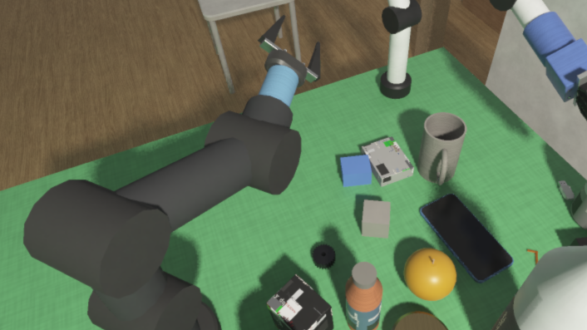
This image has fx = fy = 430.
| point (32, 189) observed depth | 874 mm |
| point (419, 251) observed depth | 628 mm |
| the mug near (440, 148) observed depth | 701 mm |
| the USB stick near (565, 190) observed depth | 719 mm |
| the bottle near (568, 303) observed depth | 375 mm |
| the block near (356, 170) observed depth | 767 mm |
| closer one (point (459, 230), point (117, 101)) | point (459, 230) |
